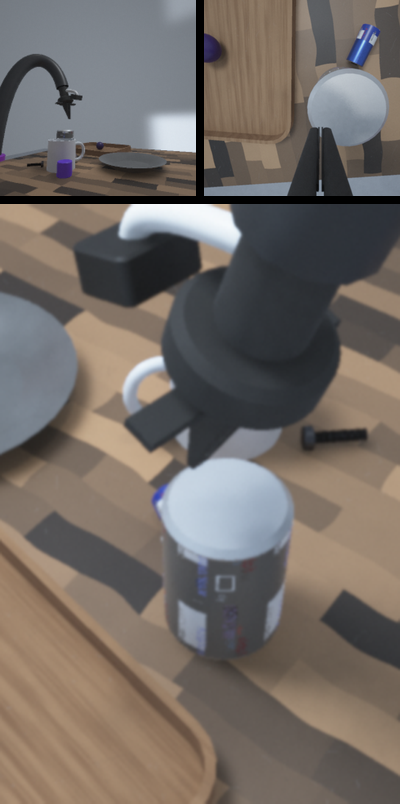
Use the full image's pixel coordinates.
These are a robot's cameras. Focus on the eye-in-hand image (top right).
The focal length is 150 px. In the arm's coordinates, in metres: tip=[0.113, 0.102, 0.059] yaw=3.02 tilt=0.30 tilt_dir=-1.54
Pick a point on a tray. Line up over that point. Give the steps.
Tray: pixel (241, 72)
Spot straight below the gripper: (323, 107)
Gap right in the picture ~ -0.133 m
Gap up in the picture ~ 0.025 m
Picture right, in the arm's axes = (cos(yaw), sin(yaw)) = (cos(3.02), sin(3.02)) = (-0.993, 0.121)
Picture up, in the arm's axes = (-sin(yaw), cos(yaw)) = (-0.121, -0.993)
Move = gap right * picture right + gap up * picture up = -0.133 * (-0.993, 0.121) + 0.025 * (-0.121, -0.993) = (0.129, -0.041) m
New position = tip + move = (0.113, 0.102) + (0.129, -0.041) = (0.242, 0.061) m
Length of the move = sqrt(0.129**2 + (-0.041)**2) = 0.135 m
Lined up to begin with (within 0.02 m)? 0.135 >= 0.02, so no
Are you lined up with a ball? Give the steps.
Ball: pixel (204, 47)
Spot straight below the gripper: (323, 107)
Gap right in the picture ~ -0.158 m
Gap up in the picture ~ 0.058 m
Picture right, in the arm's axes = (cos(yaw), sin(yaw)) = (cos(3.02), sin(3.02)) = (-0.993, 0.121)
Picture up, in the arm's axes = (-sin(yaw), cos(yaw)) = (-0.121, -0.993)
Move = gap right * picture right + gap up * picture up = -0.158 * (-0.993, 0.121) + 0.058 * (-0.121, -0.993) = (0.150, -0.077) m
New position = tip + move = (0.113, 0.102) + (0.150, -0.077) = (0.263, 0.025) m
Length of the move = sqrt(0.150**2 + (-0.077)**2) = 0.169 m
Lined up (within 0.02 m)? 0.169 >= 0.02, so no
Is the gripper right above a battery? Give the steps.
Battery: pixel (363, 44)
Spot straight below the gripper: (323, 107)
Gap right in the picture ~ 0.049 m
Gap up in the picture ~ 0.062 m
Picture right, in the arm's axes = (cos(yaw), sin(yaw)) = (cos(3.02), sin(3.02)) = (-0.993, 0.121)
Picture up, in the arm's axes = (-sin(yaw), cos(yaw)) = (-0.121, -0.993)
Move = gap right * picture right + gap up * picture up = 0.049 * (-0.993, 0.121) + 0.062 * (-0.121, -0.993) = (-0.056, -0.056) m
New position = tip + move = (0.113, 0.102) + (-0.056, -0.056) = (0.057, 0.046) m
Length of the move = sqrt((-0.056)**2 + (-0.056)**2) = 0.079 m
Lined up (within 0.02 m)? 0.079 >= 0.02, so no
